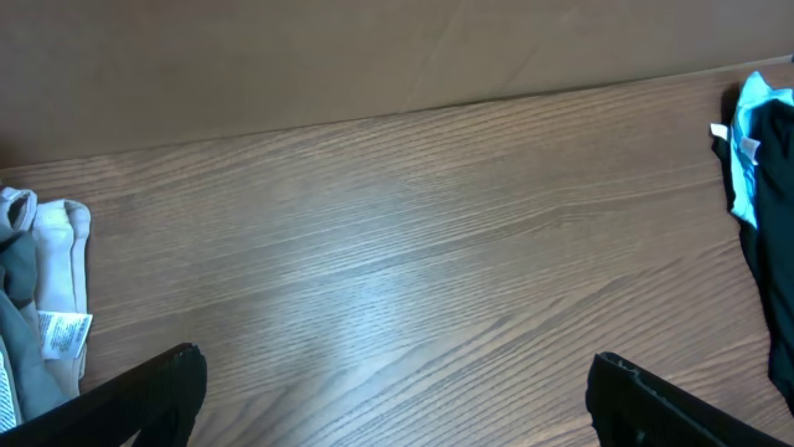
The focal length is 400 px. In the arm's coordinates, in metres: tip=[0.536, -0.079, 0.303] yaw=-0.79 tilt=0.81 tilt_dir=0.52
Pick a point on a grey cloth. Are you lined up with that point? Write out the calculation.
Grey cloth: pixel (40, 395)
Going straight down, the gripper lands at: (311, 359)
Gap right in the image ≈ -0.175 m
Gap up in the image ≈ -0.023 m
Image right, in the arm's axes = (cos(yaw), sin(yaw)) = (cos(-0.79), sin(-0.79)) = (0.704, -0.710)
Image up, in the arm's axes = (-sin(yaw), cos(yaw)) = (0.710, 0.704)
Move = gap right × image right + gap up × image up = -0.175 × (0.704, -0.710) + (-0.023) × (0.710, 0.704) = (-0.140, 0.108) m
Goal = tip + move = (0.536, -0.079) + (-0.140, 0.108) = (0.396, 0.029) m
Length of the move = √((-0.140)² + 0.108²) = 0.177 m
Lined up (within 0.02 m)? 0.177 ≥ 0.02, so no
